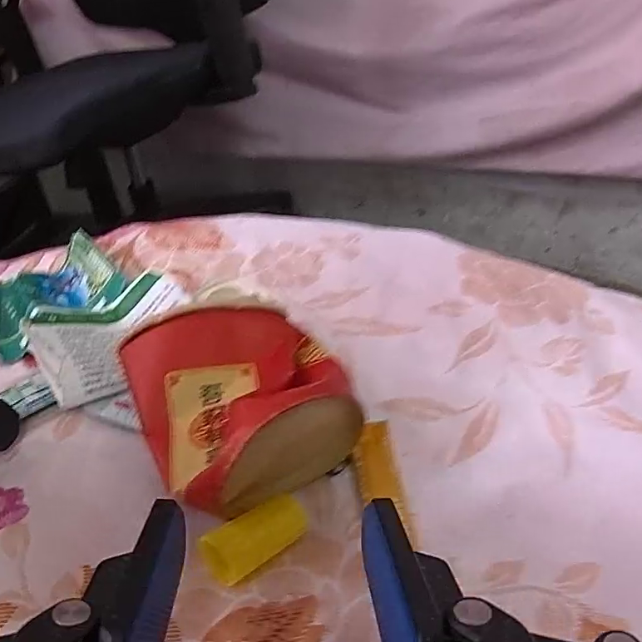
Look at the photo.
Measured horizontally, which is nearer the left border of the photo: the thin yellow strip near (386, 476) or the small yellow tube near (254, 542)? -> the small yellow tube
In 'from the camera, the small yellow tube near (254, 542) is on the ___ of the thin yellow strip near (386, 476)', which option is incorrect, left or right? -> right
